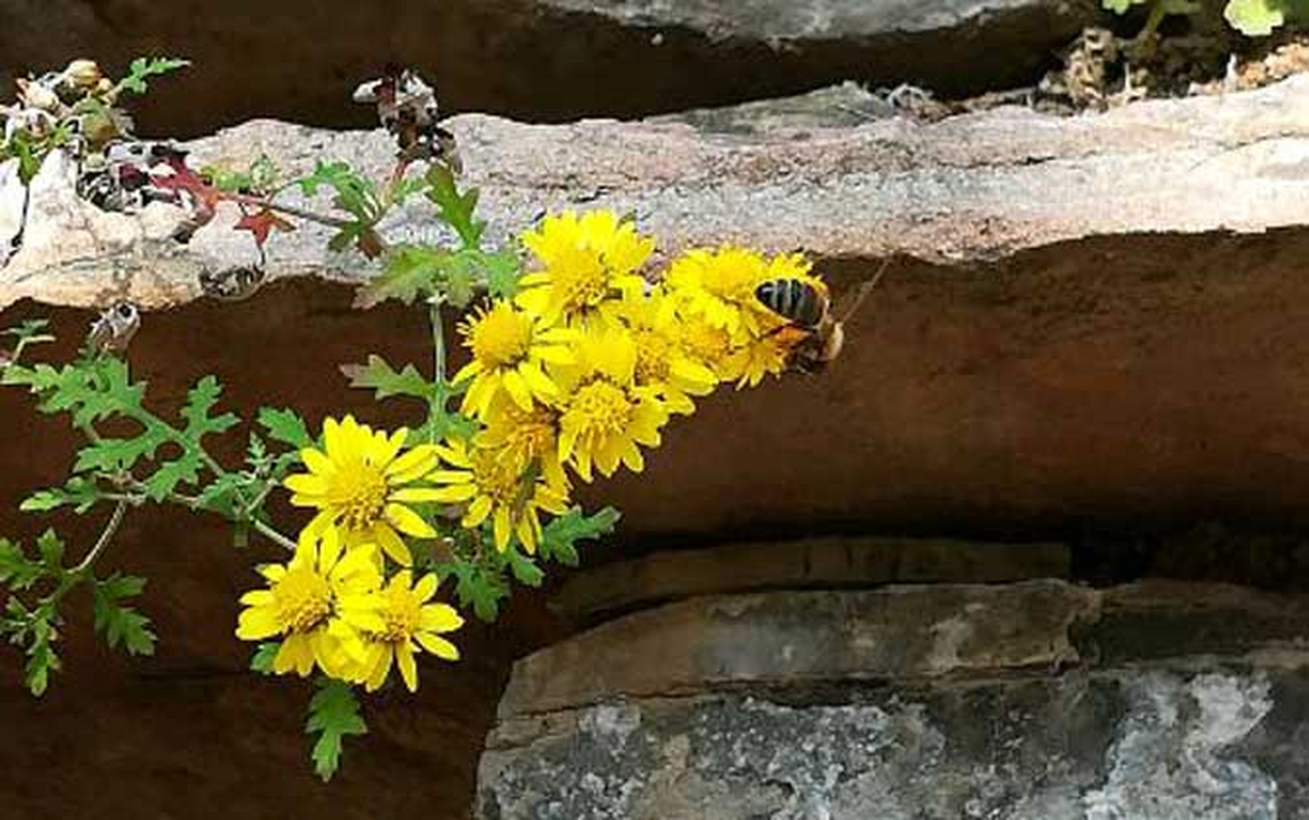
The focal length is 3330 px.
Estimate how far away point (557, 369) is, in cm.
43.3
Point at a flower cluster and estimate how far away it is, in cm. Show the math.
Position in the image: (512, 440)
Endpoints: (249, 639), (753, 252)
Size in pixels = √((753 - 249)² + (639 - 252)²) = 635 px
True size ≈ 8.3 cm
Depth = focal length · true size / size in pixels = 3330 · 8.3 / 635 = 43.5 cm
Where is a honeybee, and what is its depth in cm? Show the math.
Position in the image: (811, 319)
Endpoints: (755, 297), (844, 330)
Size in pixels = √((844 - 755)² + (330 - 297)²) = 95 px
True size ≈ 1.3 cm
Depth = focal length · true size / size in pixels = 3330 · 1.3 / 95 = 45.6 cm
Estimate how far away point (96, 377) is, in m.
0.465
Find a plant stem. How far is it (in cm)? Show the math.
Position in the image: (436, 366)
Endpoints: (434, 442), (438, 297)
Size in pixels = √((438 - 434)² + (442 - 297)²) = 145 px
True size ≈ 2.0 cm
Depth = focal length · true size / size in pixels = 3330 · 2.0 / 145 = 45.9 cm
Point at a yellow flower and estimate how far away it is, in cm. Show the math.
Position in the image: (366, 487)
Endpoints: (305, 448), (434, 532)
Size in pixels = √((434 - 305)² + (532 - 448)²) = 154 px
True size ≈ 2.0 cm
Depth = focal length · true size / size in pixels = 3330 · 2.0 / 154 = 43.2 cm
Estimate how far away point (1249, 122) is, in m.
0.489
